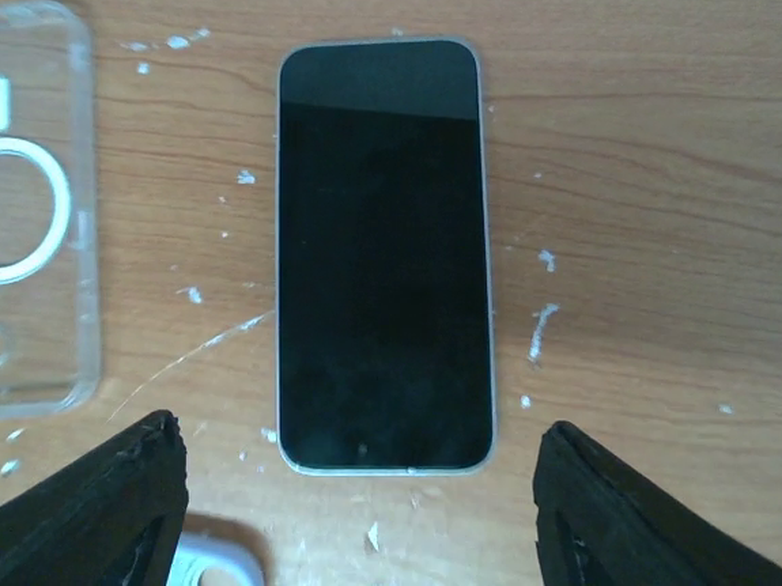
How wide does the phone located at (388, 374) measure? A rough figure will do.

0.07m

Okay, and how long is the phone located at (388, 374)? A rough figure will do.

0.15m

How far away does the phone located at (388, 374) sit from the point where this was shot? A rough figure will do.

0.17m

